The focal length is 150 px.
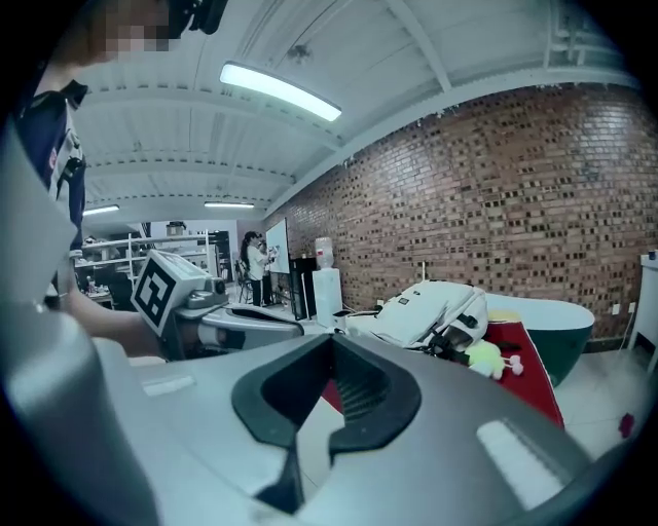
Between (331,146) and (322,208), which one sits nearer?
(331,146)

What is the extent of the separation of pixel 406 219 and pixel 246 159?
2.964 meters

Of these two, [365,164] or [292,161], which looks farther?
[292,161]

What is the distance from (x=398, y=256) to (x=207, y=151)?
133.29 inches

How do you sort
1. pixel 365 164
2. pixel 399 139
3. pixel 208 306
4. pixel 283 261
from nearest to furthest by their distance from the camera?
pixel 208 306 < pixel 399 139 < pixel 365 164 < pixel 283 261

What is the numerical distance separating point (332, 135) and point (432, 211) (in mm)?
1955

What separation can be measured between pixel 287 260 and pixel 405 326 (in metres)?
2.174

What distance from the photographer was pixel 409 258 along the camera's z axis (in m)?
1.583

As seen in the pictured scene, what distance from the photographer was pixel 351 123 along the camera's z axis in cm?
187.8

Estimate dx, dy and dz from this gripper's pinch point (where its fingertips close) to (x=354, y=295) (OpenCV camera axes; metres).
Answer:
(0.339, 0.507, 2.139)

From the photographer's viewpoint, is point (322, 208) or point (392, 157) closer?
point (392, 157)

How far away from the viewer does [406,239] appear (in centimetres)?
159.3

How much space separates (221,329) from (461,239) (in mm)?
1683

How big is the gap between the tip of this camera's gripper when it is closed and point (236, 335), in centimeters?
8.0

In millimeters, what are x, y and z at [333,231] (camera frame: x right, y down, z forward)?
(29, -423, 2486)

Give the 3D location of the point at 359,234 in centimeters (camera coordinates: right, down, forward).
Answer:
(37.7, -31.5, 208.8)

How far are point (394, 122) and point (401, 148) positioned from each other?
411 mm

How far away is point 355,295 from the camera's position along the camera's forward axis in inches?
87.64

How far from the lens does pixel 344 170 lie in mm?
2180

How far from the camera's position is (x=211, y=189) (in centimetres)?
320.9

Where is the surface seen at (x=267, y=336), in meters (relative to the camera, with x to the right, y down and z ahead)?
(-0.059, 0.072, 0.127)

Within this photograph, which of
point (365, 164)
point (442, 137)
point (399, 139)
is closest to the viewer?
point (442, 137)

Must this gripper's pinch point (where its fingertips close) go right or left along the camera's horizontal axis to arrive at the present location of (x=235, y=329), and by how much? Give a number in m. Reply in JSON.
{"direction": "left", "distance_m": 0.078}

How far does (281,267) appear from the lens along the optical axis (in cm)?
262.9

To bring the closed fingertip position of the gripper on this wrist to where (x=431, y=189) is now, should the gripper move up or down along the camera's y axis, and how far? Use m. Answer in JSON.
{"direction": "up", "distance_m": 0.739}

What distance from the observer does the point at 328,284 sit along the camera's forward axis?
214.9cm

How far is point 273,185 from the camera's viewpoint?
368.1 centimetres
